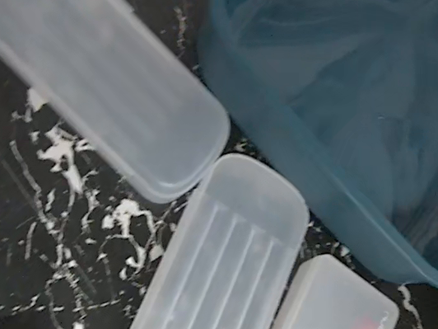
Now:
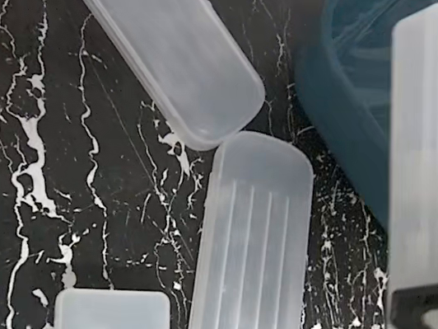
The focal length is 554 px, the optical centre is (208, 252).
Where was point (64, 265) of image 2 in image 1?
out of view
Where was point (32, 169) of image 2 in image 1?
out of view
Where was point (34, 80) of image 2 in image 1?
out of view
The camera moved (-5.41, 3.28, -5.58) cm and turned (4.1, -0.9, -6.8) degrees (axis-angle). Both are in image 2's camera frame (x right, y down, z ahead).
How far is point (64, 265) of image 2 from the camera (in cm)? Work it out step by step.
In image 1: out of view, so can't triangulate
Depth: about 34.6 cm
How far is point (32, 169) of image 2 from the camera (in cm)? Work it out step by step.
In image 1: out of view, so can't triangulate
Depth: about 35.0 cm
